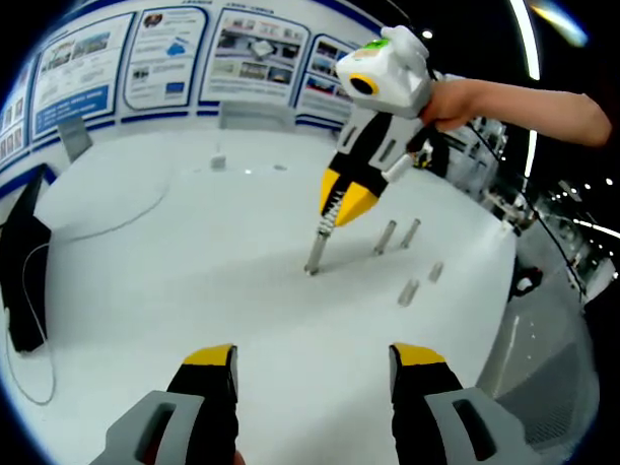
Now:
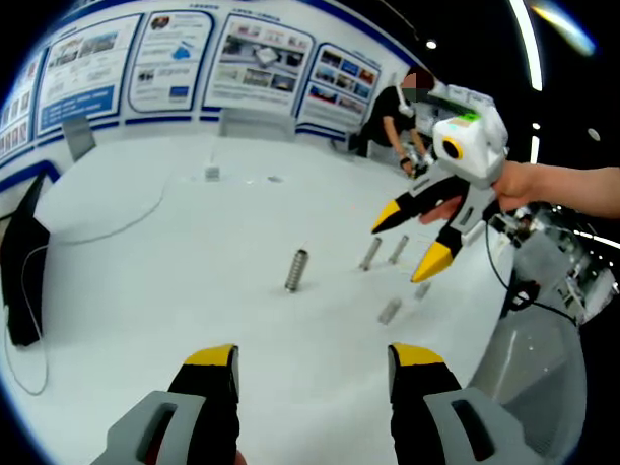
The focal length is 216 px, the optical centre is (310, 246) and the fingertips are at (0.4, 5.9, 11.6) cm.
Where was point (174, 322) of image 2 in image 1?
[181, 316]
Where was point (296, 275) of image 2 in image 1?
[316, 257]
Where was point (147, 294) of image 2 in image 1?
[154, 289]
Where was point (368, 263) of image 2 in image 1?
[383, 246]
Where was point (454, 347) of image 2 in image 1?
[466, 330]
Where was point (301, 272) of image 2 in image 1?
[320, 254]
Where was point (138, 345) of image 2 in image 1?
[143, 344]
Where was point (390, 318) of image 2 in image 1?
[410, 299]
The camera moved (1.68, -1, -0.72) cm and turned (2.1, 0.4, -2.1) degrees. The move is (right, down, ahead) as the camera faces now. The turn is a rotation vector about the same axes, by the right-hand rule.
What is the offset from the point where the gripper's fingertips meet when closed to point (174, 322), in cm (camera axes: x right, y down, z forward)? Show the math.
Match in image 1: (181, 316)
Lens distortion: too large to triangulate
Estimated depth ≈ 17.3 cm
Right of the camera ≈ -13.5 cm
Down from the camera ≈ 7.5 cm
Offset = (right, down, depth) - fingertips = (-13.5, 7.5, 17.3) - (0.4, 5.9, 11.6) = (-13.9, 1.6, 5.7) cm
Between the fingers? no
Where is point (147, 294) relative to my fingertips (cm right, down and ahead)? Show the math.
Match in image 1: (154, 289)
Lens distortion: too large to triangulate
Estimated depth ≈ 18.2 cm
Right of the camera ≈ -17.7 cm
Down from the camera ≈ 5.3 cm
Offset = (right, down, depth) - fingertips = (-17.7, 5.3, 18.2) - (0.4, 5.9, 11.6) = (-18.1, -0.6, 6.6) cm
Between the fingers? no
